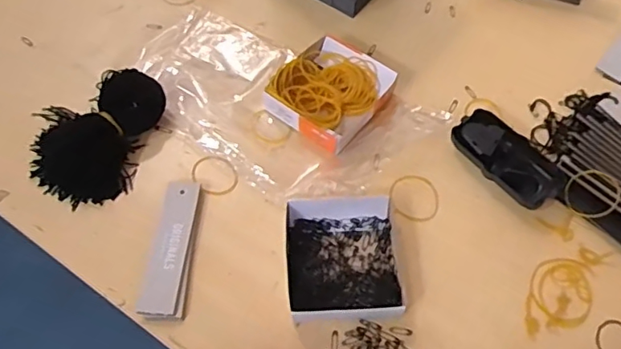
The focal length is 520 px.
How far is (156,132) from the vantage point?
54.3cm

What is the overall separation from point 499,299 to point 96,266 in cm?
36.5

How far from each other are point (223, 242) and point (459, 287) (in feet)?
0.713

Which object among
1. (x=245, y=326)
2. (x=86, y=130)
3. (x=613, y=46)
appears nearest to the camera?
(x=245, y=326)

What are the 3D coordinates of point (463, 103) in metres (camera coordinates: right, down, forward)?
(0.167, -0.078, 0.560)

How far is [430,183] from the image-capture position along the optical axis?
1.683ft

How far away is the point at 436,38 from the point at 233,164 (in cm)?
29.1

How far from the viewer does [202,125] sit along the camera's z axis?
0.546 metres

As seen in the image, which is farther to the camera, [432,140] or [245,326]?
[432,140]

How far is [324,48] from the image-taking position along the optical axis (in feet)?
1.886

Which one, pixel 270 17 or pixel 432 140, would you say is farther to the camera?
pixel 270 17

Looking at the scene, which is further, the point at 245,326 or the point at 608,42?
the point at 608,42

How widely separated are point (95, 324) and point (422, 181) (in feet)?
2.858

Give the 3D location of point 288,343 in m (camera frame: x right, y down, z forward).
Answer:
(-0.018, 0.143, 0.444)

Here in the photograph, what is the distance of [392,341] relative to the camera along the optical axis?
44.0cm

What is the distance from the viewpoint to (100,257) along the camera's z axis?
48.8 cm

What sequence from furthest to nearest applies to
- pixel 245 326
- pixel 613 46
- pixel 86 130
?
pixel 613 46 > pixel 86 130 > pixel 245 326

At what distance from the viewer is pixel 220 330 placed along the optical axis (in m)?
0.449

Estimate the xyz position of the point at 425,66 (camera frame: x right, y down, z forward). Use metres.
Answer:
(0.133, -0.125, 0.594)

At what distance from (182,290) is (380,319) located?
0.174m

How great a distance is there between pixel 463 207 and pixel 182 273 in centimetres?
27.1

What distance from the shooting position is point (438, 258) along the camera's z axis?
0.477 metres

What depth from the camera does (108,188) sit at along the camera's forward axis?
51.1 centimetres
